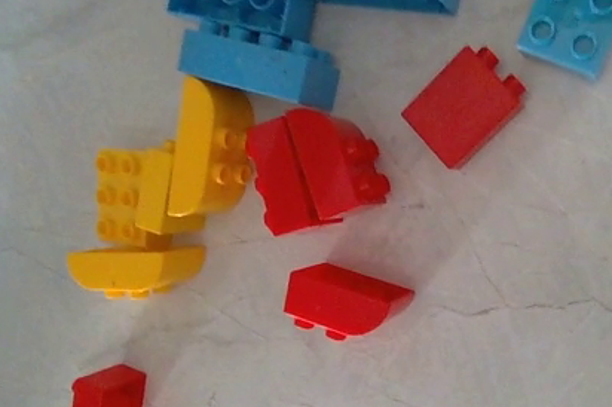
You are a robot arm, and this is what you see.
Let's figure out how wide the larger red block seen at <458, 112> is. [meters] 0.037 m, roughly.
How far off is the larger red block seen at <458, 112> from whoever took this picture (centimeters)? 23.3 cm or so.
